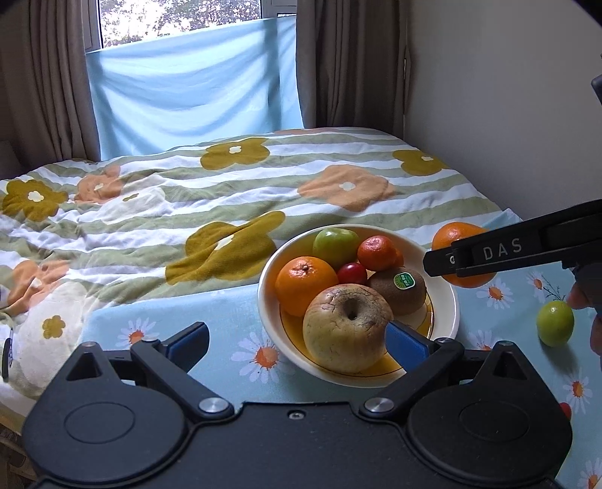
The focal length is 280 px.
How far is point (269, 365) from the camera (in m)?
0.24
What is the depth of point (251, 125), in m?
1.39
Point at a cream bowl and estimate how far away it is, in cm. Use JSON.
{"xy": [437, 319], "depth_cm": 25.3}
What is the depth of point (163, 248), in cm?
65.0
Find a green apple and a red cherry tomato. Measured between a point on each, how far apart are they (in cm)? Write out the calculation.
Green apple: at (335, 245), depth ≈ 28.5 cm
Red cherry tomato: at (352, 272), depth ≈ 26.9 cm
Gap in the image plane ≈ 3.1 cm
Depth gap = 28.5 − 26.9 = 1.6 cm
Distance = √(gap in the image plane² + depth gap²) = √(3.1² + 1.6²) = 3.5 cm
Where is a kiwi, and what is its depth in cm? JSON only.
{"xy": [402, 287], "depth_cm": 25.3}
